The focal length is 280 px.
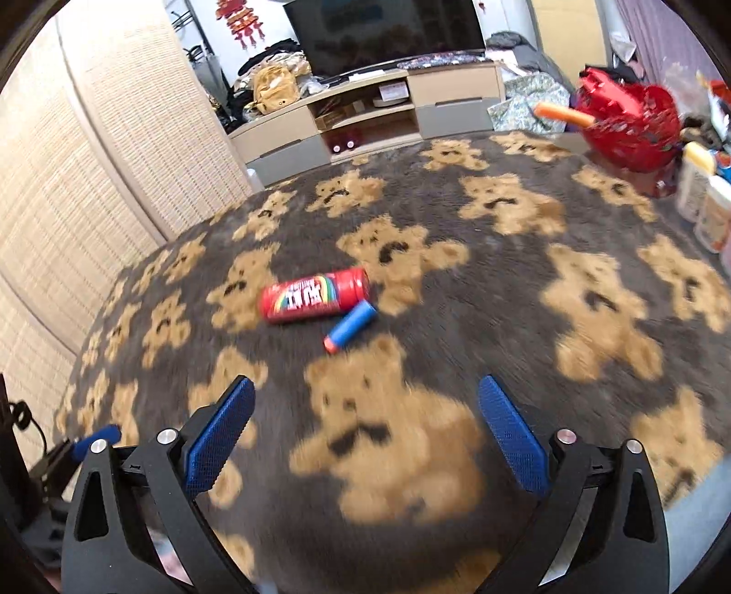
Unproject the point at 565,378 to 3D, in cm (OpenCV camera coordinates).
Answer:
(12.4, 4.8, 13.6)

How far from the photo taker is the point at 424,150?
394 millimetres

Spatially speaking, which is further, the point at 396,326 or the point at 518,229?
the point at 518,229

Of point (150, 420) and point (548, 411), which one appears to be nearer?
point (548, 411)

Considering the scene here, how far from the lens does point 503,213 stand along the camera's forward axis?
0.247 metres

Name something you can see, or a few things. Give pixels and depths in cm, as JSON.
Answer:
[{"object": "red can", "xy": [315, 296], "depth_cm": 21.8}, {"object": "small blue tube", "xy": [351, 326], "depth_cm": 20.2}]

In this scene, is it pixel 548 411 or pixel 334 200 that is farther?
pixel 334 200

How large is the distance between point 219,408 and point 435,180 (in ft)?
1.095

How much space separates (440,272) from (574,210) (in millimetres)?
170

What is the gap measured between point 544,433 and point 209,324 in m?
0.310

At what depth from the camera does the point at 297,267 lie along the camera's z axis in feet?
0.940

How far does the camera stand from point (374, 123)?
1.319 meters

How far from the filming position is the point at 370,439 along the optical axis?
0.156 meters

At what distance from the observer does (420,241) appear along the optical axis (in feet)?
0.841

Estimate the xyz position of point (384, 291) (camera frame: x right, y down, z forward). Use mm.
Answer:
(16, -7, 229)

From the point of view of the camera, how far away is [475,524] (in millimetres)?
104

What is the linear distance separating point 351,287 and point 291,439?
0.119 meters

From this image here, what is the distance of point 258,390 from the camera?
20.3 centimetres
